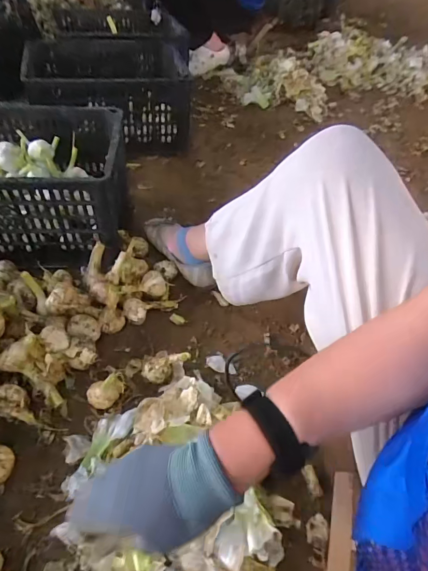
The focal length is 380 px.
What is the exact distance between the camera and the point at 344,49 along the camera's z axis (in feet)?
5.680

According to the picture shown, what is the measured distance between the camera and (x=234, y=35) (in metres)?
1.617

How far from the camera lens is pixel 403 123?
148.1cm

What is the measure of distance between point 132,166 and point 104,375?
678mm

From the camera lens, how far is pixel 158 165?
1.144 metres

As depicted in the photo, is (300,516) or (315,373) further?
(300,516)

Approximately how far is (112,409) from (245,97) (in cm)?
127.1

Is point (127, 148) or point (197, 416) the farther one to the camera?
point (127, 148)

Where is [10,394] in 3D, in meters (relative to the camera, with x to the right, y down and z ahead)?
(-0.313, 0.168, 0.584)

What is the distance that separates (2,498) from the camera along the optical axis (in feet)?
1.714

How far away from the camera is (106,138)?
3.063 ft

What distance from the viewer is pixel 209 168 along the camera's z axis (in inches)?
45.71

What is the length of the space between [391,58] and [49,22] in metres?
1.541

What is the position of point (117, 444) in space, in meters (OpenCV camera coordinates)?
(-0.148, 0.244, 0.582)

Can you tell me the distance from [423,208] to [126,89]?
0.920 m

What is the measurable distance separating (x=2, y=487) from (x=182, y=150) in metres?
0.982

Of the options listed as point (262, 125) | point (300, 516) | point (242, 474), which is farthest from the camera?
point (262, 125)

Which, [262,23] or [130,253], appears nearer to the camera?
[130,253]

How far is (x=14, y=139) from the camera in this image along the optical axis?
0.898 metres

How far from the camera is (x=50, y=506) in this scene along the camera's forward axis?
52.9cm

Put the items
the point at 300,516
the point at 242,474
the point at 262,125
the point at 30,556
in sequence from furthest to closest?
the point at 262,125 → the point at 300,516 → the point at 30,556 → the point at 242,474

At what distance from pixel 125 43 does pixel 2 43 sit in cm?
39.7

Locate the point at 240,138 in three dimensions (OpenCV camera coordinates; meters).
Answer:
(0.089, -0.494, 1.280)
